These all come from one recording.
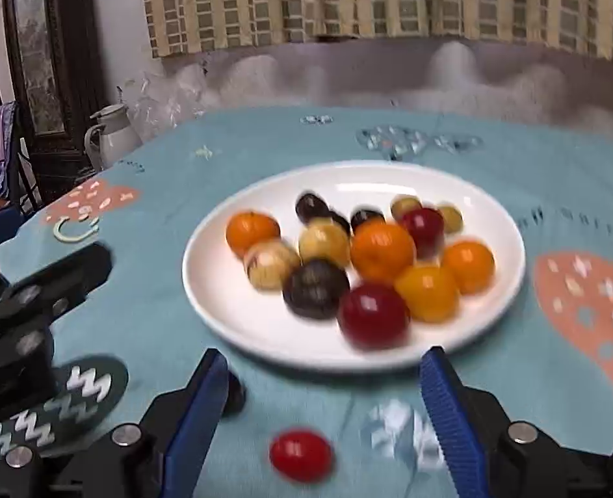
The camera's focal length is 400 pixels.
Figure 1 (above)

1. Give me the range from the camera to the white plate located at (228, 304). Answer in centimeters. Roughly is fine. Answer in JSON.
{"result_cm": 28}
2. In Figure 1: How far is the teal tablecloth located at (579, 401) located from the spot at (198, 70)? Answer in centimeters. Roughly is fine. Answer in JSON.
{"result_cm": 140}
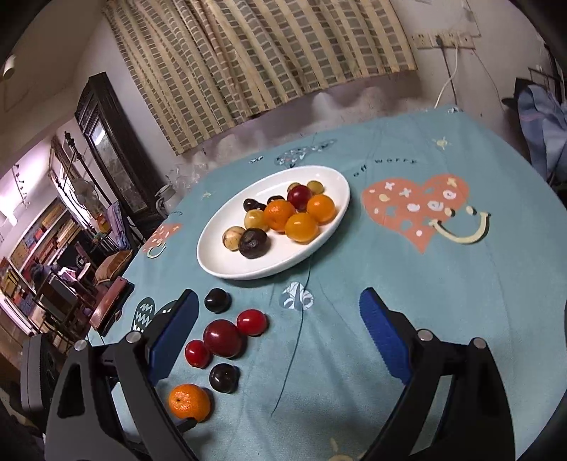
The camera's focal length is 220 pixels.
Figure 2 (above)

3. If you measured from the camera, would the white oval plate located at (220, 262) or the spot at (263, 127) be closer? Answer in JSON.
{"result": "white oval plate located at (220, 262)"}
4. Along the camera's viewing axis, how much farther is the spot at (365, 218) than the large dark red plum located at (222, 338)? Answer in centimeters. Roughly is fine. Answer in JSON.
{"result_cm": 7}
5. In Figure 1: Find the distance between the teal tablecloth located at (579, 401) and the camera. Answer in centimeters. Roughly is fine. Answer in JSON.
{"result_cm": 17}
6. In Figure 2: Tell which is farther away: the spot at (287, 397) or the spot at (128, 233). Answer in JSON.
{"result": "spot at (128, 233)"}
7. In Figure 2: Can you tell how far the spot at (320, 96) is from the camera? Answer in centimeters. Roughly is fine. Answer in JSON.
{"result_cm": 89}
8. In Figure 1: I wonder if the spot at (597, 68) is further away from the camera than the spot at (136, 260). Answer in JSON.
{"result": true}
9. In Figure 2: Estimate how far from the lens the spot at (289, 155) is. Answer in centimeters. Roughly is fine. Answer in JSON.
{"result_cm": 53}
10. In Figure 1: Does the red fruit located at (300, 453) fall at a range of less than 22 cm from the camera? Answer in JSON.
{"result": true}
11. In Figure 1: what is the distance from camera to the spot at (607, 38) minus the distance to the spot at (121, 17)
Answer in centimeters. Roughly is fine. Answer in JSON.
{"result_cm": -64}
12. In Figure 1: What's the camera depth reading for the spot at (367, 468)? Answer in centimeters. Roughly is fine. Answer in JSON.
{"result_cm": 17}
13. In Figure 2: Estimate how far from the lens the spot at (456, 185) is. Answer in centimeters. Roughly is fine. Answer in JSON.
{"result_cm": 21}
